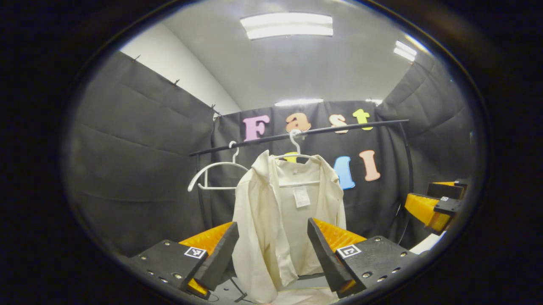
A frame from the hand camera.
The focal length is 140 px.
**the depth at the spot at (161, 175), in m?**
~0.69 m

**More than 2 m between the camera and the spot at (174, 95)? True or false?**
false

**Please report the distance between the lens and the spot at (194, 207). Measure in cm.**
~85 cm

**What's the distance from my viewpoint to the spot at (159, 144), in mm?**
~723 mm

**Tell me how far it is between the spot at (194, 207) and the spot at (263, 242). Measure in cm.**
~80 cm

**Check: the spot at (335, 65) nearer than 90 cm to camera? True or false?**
false

